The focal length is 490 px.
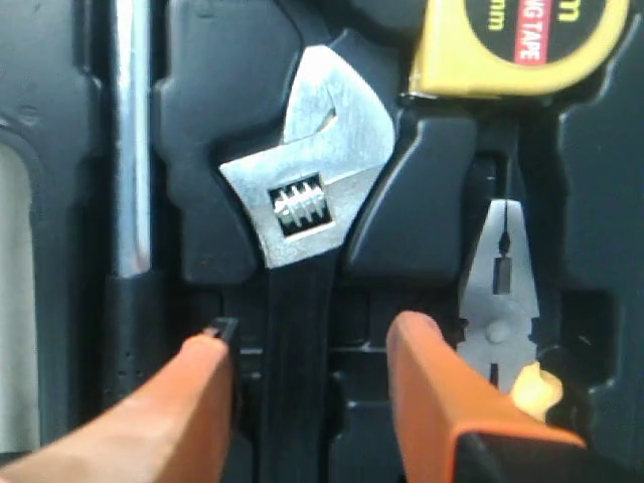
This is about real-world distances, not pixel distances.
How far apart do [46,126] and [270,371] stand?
89 mm

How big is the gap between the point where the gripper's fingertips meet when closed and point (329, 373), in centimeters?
3.1

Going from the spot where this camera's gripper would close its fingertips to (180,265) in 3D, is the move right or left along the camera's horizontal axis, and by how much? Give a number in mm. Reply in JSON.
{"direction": "left", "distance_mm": 39}

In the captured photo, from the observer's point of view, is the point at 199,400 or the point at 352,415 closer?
the point at 199,400

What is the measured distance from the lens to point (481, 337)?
0.152 meters

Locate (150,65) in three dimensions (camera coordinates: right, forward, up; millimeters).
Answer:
(-46, 134, 42)

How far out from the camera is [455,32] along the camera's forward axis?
132 millimetres

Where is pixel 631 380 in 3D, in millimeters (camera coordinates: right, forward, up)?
(91, 146, -47)

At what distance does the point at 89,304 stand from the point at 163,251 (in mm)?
23

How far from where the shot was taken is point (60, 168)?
129 mm

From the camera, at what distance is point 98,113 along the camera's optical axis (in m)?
0.130

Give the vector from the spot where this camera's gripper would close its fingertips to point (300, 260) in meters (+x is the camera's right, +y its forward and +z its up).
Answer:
(-0.005, 0.021, 0.021)

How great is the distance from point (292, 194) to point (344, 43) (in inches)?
1.74

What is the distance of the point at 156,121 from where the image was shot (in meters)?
0.133

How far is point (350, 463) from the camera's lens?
14.4cm

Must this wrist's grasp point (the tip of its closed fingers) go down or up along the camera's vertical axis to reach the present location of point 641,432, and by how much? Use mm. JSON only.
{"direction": "down", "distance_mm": 31}

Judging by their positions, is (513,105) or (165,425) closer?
(165,425)

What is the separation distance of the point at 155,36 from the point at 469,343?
0.126 meters

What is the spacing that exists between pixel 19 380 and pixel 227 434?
9.2cm

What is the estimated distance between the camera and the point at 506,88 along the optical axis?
13.5 centimetres

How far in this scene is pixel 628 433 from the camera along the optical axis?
14.8 cm

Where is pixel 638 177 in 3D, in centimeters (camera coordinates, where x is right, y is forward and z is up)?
(9.0, 14.2, 1.2)

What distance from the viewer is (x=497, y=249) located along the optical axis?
15.0 centimetres

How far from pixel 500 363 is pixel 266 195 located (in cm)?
8.8

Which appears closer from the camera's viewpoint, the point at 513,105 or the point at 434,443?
the point at 434,443
